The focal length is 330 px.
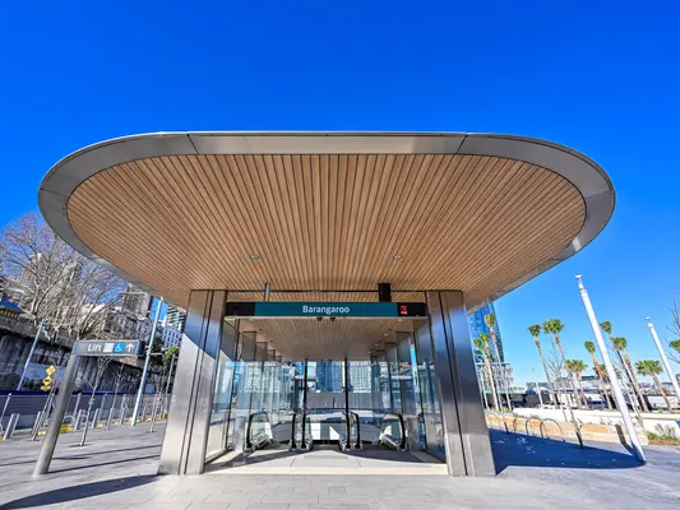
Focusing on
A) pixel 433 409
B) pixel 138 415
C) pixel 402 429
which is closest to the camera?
pixel 433 409

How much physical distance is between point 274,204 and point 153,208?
1.75 m

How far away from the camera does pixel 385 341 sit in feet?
43.4

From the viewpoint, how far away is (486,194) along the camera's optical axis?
14.7ft

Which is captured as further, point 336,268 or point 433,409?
point 433,409

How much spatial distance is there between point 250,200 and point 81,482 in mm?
6035

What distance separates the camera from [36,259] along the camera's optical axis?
2467cm

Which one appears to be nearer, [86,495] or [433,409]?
[86,495]

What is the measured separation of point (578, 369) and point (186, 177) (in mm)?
54558

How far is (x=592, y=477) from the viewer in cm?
699

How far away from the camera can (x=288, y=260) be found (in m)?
6.57

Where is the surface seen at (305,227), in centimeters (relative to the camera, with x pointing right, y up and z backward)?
(-56, 44, -528)

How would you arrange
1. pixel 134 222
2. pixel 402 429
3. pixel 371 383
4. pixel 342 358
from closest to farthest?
pixel 134 222
pixel 402 429
pixel 371 383
pixel 342 358

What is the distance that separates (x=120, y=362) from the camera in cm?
3820

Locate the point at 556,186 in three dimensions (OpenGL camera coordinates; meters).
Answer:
(2.71, 0.86, -4.30)

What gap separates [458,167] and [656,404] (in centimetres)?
6314

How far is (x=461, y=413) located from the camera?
23.6 feet

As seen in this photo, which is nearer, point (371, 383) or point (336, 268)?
point (336, 268)

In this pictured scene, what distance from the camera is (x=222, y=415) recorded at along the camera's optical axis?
839 centimetres

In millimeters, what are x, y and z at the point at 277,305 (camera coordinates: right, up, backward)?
(-1366, -1088, -7172)

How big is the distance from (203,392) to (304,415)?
15.8ft

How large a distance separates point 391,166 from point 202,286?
575cm

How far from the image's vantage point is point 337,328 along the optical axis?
1160 centimetres
